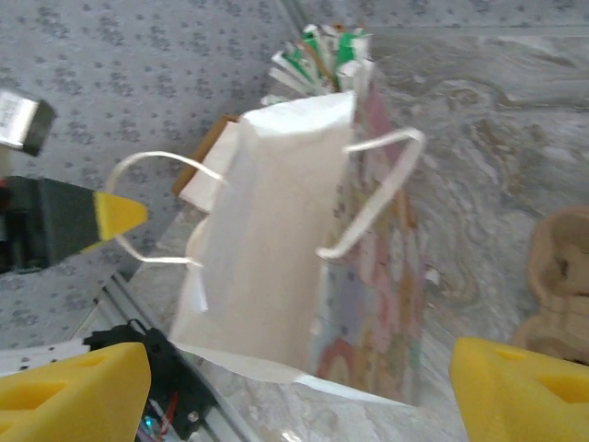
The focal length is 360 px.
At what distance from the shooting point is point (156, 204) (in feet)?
2.61

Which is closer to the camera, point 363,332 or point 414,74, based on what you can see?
point 363,332

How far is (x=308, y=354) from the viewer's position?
7.56 inches

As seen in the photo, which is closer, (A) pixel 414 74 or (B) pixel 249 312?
(B) pixel 249 312

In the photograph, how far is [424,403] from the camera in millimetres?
389

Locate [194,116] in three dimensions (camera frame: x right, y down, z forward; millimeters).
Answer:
(-221, -230, 785)

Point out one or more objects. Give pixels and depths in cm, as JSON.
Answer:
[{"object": "bag", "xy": [277, 259], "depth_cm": 36.8}, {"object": "cardboard cup carrier", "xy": [561, 277], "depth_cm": 35.2}]

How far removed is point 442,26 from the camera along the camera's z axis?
0.66m

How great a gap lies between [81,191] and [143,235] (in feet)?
1.91

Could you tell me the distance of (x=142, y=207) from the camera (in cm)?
28.3

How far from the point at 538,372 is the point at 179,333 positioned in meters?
0.22

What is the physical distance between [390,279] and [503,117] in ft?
1.14

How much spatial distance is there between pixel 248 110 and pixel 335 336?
757mm

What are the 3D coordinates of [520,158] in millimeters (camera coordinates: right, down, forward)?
(294, -82, 465)

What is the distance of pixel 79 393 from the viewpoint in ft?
0.22

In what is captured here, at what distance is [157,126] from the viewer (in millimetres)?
737

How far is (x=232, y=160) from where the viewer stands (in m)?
0.32

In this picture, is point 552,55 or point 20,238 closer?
point 20,238
